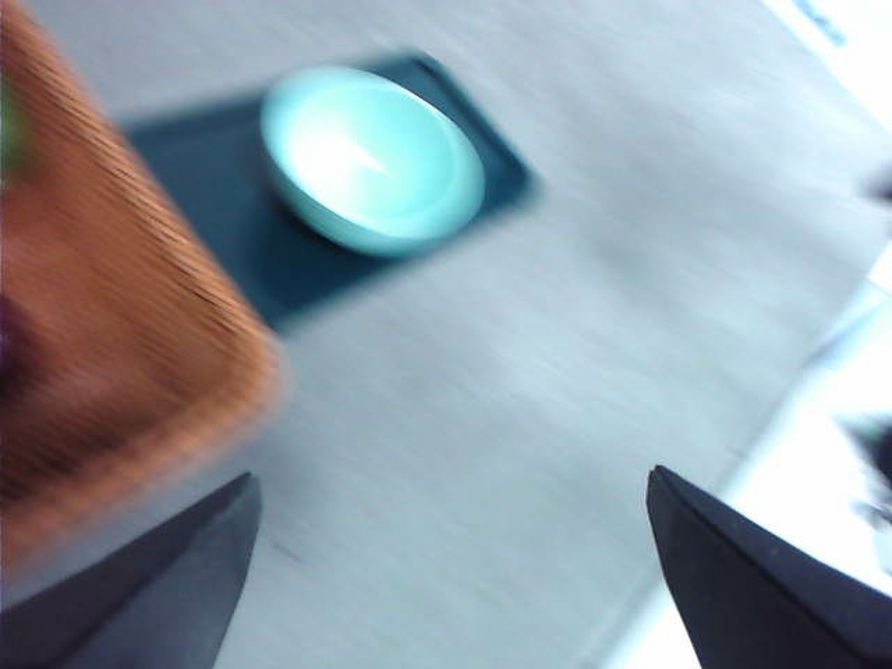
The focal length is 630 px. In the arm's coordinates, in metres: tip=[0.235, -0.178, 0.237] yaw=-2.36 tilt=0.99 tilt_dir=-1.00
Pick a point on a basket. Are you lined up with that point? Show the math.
Basket: pixel (141, 358)
Where the gripper would land, going straight down: (315, 651)
Error right in the picture ≈ -0.104 m
Error up in the picture ≈ 0.125 m
Picture right, in the arm's axes = (cos(yaw), sin(yaw)) = (cos(-2.36), sin(-2.36)) = (-0.710, -0.704)
Picture up, in the arm's axes = (-sin(yaw), cos(yaw)) = (0.704, -0.710)
Move = error right · picture right + error up · picture up = -0.104 · (-0.710, -0.704) + 0.125 · (0.704, -0.710) = (0.162, -0.016) m
Target = tip + move = (0.235, -0.178) + (0.162, -0.016) = (0.397, -0.194) m
Distance to move = √(0.162² + (-0.016)²) = 0.163 m
Lined up (within 0.02 m)? 0.163 ≥ 0.02, so no
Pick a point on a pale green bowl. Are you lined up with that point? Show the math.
Pale green bowl: pixel (372, 166)
Where the gripper would land, going straight down: (315, 651)
Error right in the picture ≈ -0.002 m
Error up in the picture ≈ 0.292 m
Picture right, in the arm's axes = (cos(yaw), sin(yaw)) = (cos(-2.36), sin(-2.36)) = (-0.710, -0.704)
Picture up, in the arm's axes = (-sin(yaw), cos(yaw)) = (0.704, -0.710)
Move = error right · picture right + error up · picture up = -0.002 · (-0.710, -0.704) + 0.292 · (0.704, -0.710) = (0.207, -0.206) m
Target = tip + move = (0.235, -0.178) + (0.207, -0.206) = (0.442, -0.384) m
Distance to move = √(0.207² + (-0.206)²) = 0.292 m
Lined up (within 0.02 m)? 0.292 ≥ 0.02, so no
